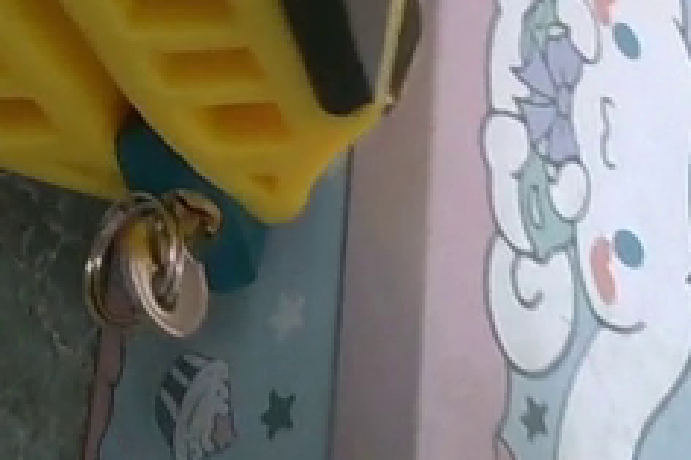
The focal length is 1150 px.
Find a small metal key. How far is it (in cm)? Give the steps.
Position in the image: (144, 276)
Opposite edges: (142, 322), (157, 197)
Size in the image = sqrt((157 - 142)**2 + (322 - 197)**2) = 126 px
Real size ~ 1.5 cm
Depth = focal length * real size / size in the image = 1150 * 1.5 / 126 = 13.7 cm
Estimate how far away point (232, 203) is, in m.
0.139
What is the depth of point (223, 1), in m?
0.098
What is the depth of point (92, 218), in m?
0.196
